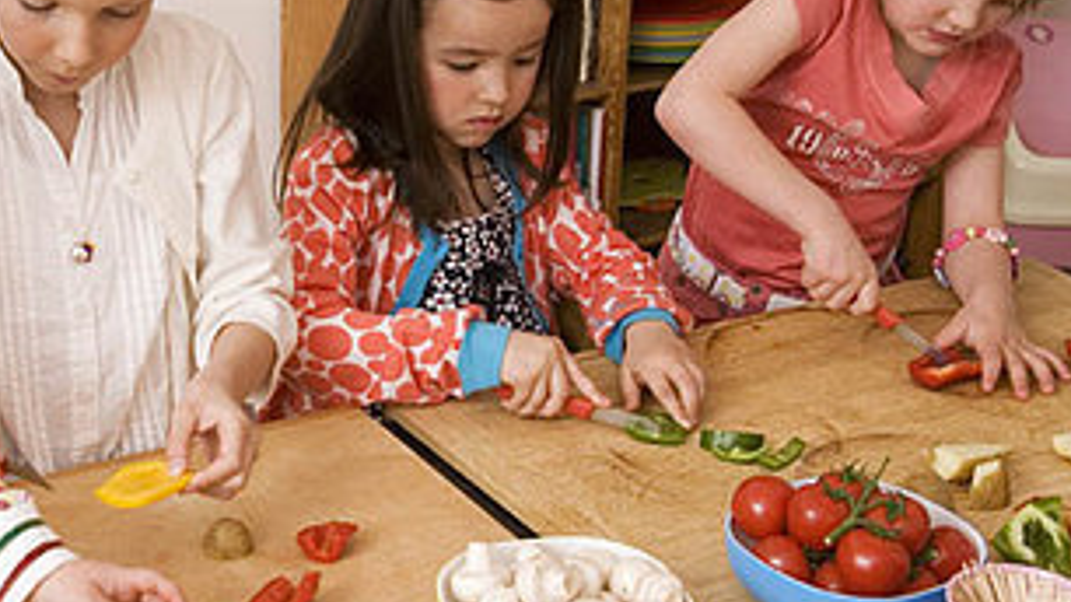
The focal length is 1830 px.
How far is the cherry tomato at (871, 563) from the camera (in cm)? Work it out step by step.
Edges: (831, 562), (912, 562)
Actual size ≈ 6.4 cm
Size in the image = 912 − 831 = 81 px
Distance = focal length × actual size / size in the image = 1830 × 6.4 / 81 = 144.6 cm
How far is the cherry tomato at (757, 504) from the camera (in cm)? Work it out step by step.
Edges: (760, 474), (760, 541)
Actual size ≈ 5.5 cm
Size in the image = 541 − 474 = 67 px
Distance = focal length × actual size / size in the image = 1830 × 5.5 / 67 = 150.2 cm
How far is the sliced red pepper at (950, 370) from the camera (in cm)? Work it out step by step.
Edges: (910, 373), (982, 372)
Actual size ≈ 7.7 cm
Size in the image = √((982 − 910)² + (373 − 372)²) = 72 px
Distance = focal length × actual size / size in the image = 1830 × 7.7 / 72 = 195.7 cm
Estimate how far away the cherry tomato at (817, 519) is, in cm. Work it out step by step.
Edges: (830, 486), (794, 540)
Actual size ≈ 5.3 cm
Size in the image = √((830 − 794)² + (540 − 486)²) = 65 px
Distance = focal length × actual size / size in the image = 1830 × 5.3 / 65 = 149.2 cm
